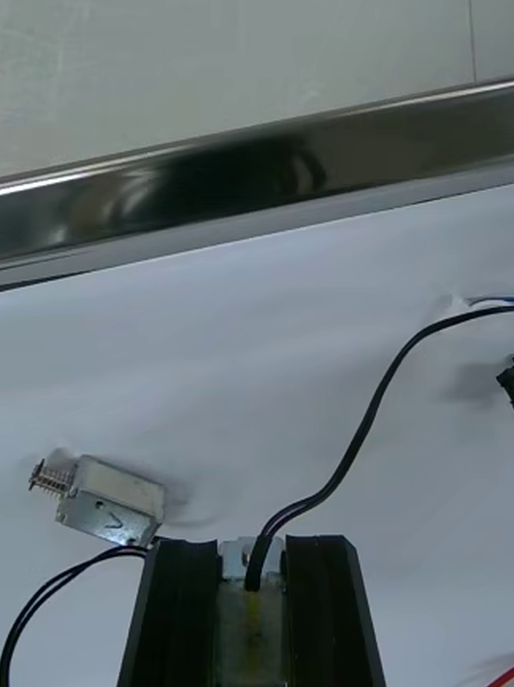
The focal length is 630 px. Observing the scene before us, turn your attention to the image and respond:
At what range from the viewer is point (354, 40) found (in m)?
0.108

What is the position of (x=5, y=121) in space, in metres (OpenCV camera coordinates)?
(-0.046, -0.041, 0.111)

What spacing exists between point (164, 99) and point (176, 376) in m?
0.057

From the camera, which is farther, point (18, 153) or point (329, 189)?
point (18, 153)

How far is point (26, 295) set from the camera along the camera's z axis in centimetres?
12.3

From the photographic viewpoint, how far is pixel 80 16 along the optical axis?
10.4 cm

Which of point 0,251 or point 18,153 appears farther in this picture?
point 18,153

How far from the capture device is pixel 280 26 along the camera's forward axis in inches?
4.19

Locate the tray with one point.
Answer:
(291, 176)

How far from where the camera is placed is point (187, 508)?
149 mm

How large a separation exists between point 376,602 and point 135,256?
10.8cm

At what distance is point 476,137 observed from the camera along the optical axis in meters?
0.087

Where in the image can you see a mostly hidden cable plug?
[254, 605]

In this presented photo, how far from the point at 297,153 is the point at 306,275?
0.041 metres

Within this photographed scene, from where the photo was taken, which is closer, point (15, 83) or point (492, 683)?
point (15, 83)

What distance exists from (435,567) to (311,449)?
0.048m

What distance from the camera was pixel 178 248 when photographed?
4.65 inches

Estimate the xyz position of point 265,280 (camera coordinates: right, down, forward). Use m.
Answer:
(0.002, -0.013, 0.125)

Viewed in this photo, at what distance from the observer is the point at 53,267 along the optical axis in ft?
0.388
